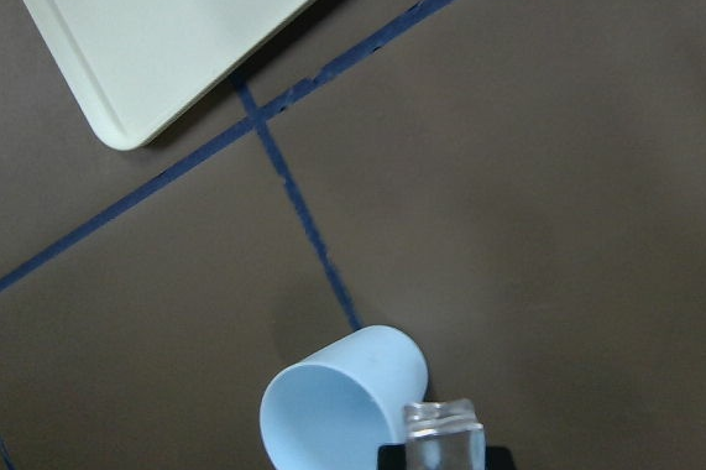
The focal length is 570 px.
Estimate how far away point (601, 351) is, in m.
0.32
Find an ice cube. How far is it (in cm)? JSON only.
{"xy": [442, 431], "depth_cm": 15.1}
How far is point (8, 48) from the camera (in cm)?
45.9
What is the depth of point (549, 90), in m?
0.31
